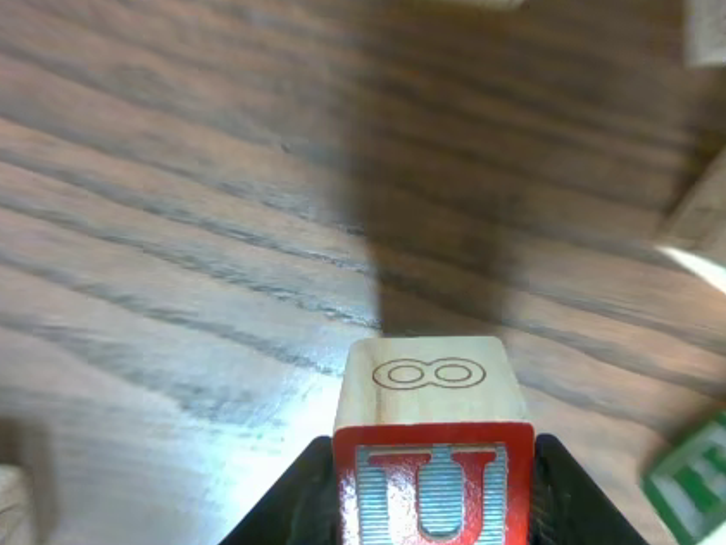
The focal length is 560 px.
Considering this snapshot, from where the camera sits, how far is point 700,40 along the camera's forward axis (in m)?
0.109

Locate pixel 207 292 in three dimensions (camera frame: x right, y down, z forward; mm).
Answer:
(-36, 5, 136)

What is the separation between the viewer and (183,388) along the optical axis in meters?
0.143

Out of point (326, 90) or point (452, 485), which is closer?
point (452, 485)

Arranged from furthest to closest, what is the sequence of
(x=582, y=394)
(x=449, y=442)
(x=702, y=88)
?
(x=582, y=394), (x=702, y=88), (x=449, y=442)

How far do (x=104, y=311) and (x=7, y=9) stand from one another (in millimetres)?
66

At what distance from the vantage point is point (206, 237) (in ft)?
0.435

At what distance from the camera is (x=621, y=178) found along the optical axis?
0.122m

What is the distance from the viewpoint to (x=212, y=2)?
0.391 ft

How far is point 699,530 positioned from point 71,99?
16.6 centimetres

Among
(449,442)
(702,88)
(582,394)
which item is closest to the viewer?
(449,442)

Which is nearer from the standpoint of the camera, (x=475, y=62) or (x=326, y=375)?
(x=475, y=62)

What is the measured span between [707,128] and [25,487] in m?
0.188

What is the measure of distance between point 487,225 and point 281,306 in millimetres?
52

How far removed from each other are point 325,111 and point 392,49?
0.064ft

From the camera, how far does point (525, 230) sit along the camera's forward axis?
12.7 centimetres

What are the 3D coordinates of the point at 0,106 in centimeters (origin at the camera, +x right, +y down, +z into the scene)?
(-7.7, -3.6, 12.8)

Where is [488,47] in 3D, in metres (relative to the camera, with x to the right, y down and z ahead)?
(0.027, -0.048, 0.117)

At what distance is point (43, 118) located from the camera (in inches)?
5.04

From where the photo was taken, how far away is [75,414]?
0.147 meters

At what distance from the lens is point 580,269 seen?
0.128m

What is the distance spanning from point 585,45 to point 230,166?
82 mm

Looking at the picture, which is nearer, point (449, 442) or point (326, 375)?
point (449, 442)
